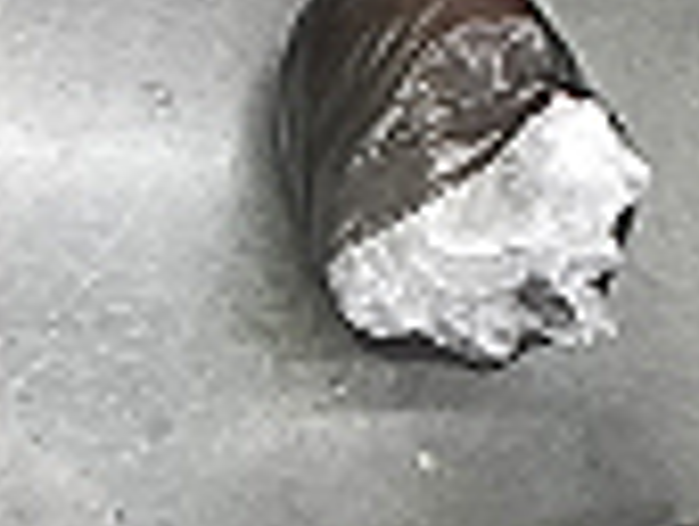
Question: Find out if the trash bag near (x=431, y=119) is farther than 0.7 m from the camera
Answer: No.

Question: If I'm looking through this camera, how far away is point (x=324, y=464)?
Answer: 0.712 m.

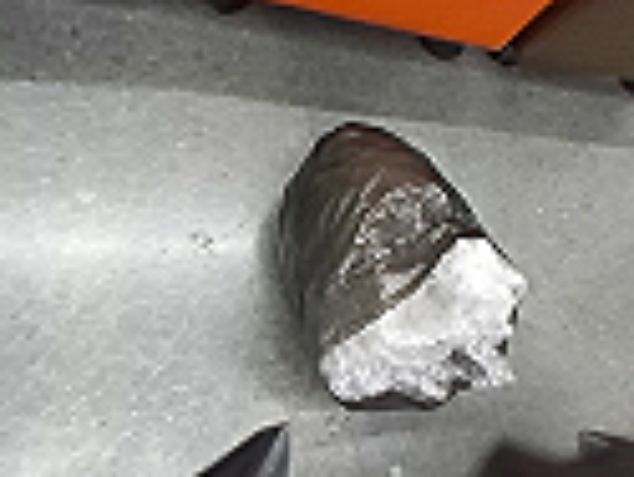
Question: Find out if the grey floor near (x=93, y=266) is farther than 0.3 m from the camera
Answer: Yes.

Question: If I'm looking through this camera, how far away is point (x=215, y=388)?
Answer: 0.633 m.

